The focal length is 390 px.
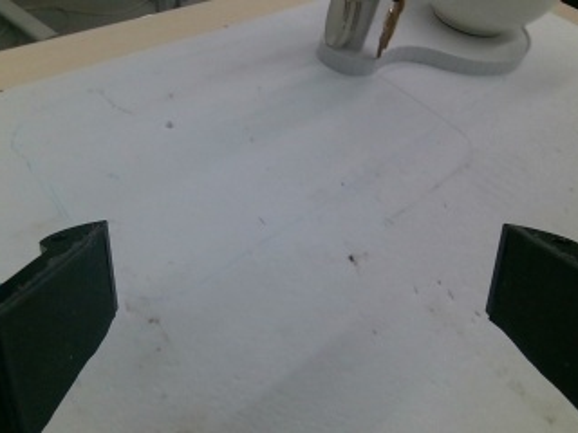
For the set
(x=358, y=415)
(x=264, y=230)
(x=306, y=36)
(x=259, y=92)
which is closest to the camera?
(x=358, y=415)

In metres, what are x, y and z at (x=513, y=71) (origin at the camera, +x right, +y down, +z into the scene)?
(0.225, -0.146, 0.407)

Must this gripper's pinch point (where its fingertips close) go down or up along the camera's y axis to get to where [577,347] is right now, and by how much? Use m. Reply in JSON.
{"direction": "down", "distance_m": 0.018}

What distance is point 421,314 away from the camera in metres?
0.22

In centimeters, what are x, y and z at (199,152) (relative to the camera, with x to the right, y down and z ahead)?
(-6.0, -4.3, 25.8)

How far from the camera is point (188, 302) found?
19.4 cm

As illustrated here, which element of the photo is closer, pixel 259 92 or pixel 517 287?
pixel 517 287

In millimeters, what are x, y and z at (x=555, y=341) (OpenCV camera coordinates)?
(53, 25, 81)

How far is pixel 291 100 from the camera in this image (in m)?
0.31

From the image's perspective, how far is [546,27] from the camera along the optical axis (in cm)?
49.1

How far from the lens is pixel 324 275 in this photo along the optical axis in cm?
21.9

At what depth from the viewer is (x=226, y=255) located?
0.704ft

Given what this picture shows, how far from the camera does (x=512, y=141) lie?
329 mm

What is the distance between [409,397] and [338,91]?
9.39 inches

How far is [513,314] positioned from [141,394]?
14.6 cm

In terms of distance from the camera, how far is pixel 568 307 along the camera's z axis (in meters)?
0.08

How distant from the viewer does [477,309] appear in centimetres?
22.5

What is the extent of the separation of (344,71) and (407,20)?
0.386 ft

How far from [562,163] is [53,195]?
0.37 metres

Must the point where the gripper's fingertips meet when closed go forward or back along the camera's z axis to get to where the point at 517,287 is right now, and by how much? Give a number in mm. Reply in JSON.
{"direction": "back", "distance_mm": 21}

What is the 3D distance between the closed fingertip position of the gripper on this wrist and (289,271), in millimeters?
106

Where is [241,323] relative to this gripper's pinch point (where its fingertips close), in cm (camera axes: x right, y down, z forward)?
(-2.6, 4.7, 8.0)

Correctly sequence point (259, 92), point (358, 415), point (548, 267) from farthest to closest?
1. point (259, 92)
2. point (358, 415)
3. point (548, 267)

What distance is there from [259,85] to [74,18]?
58.32 inches

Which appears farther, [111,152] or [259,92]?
[259,92]

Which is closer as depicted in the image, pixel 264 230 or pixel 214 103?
pixel 264 230

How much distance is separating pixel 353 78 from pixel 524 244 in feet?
0.94
